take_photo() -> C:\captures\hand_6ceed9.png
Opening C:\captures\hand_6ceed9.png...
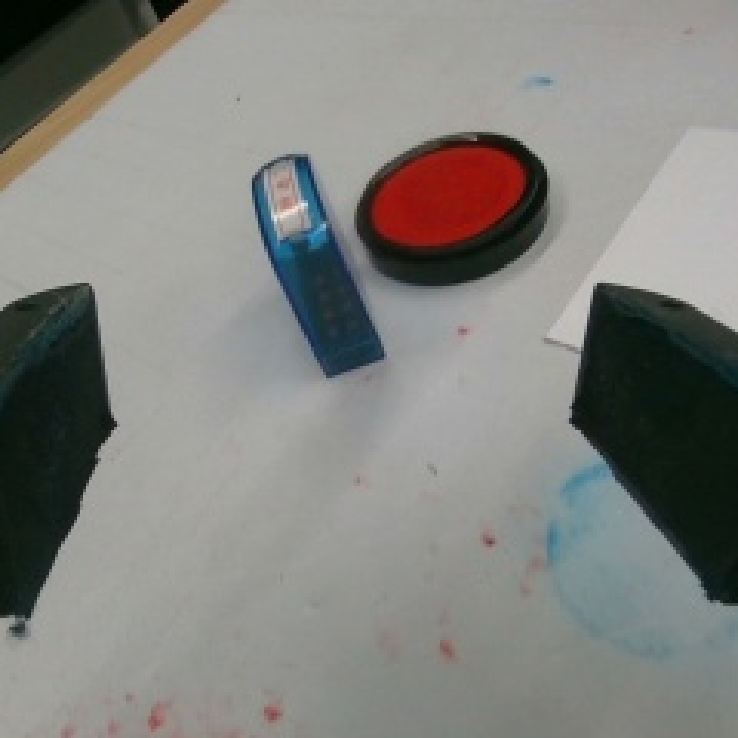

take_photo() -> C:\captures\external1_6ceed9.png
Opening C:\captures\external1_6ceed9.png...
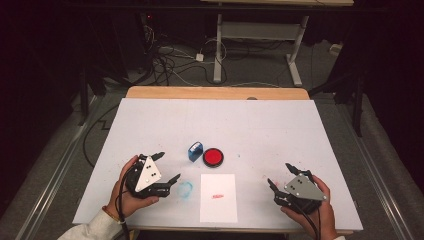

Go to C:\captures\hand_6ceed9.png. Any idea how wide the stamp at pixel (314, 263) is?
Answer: Just about 1.9 centimetres.
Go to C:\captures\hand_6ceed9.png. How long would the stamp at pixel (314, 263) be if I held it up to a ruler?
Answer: Looks like 6.8 centimetres.
